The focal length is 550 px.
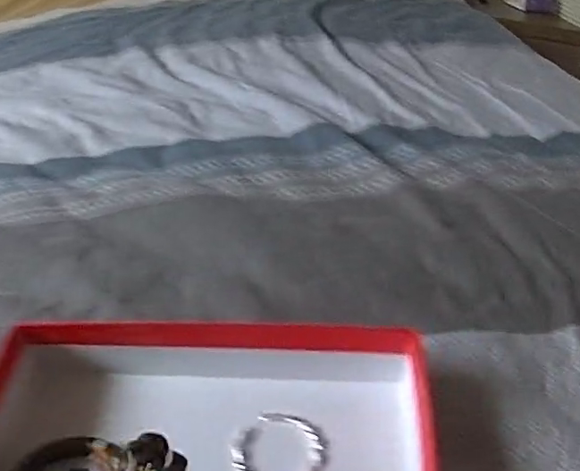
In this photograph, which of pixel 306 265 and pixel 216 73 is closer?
pixel 306 265

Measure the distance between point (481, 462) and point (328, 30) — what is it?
717 mm

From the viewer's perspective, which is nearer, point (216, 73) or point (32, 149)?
point (32, 149)

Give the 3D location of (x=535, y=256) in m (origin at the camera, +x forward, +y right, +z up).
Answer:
(0.363, 0.176, -0.006)

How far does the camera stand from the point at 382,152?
0.468 metres

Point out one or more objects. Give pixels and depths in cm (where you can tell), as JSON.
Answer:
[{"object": "silver hoop", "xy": [279, 455]}, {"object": "bedside table", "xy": [548, 40], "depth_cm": 144.2}]

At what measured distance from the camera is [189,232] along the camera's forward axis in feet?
1.234

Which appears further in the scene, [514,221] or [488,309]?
[514,221]

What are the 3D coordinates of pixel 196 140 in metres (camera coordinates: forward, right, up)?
(0.495, -0.082, 0.087)

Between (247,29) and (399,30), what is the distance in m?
0.249

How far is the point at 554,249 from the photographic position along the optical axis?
37.1 cm

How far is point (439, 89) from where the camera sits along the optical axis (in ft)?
2.080

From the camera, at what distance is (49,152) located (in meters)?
0.487

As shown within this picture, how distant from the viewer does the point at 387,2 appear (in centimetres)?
99.6

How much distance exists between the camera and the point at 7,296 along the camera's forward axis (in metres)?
0.318

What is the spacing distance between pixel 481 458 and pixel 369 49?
632 mm

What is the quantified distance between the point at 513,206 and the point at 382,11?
0.657 metres

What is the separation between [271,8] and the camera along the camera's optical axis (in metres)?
0.921
